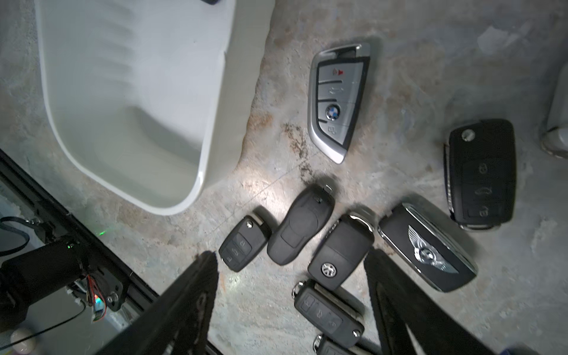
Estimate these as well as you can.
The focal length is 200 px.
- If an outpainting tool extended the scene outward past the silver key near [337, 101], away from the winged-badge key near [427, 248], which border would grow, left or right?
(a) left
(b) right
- a
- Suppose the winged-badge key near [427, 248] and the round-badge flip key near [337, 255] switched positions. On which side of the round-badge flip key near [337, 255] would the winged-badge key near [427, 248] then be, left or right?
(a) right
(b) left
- b
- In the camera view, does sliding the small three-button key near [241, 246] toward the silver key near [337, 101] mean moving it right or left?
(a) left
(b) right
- b
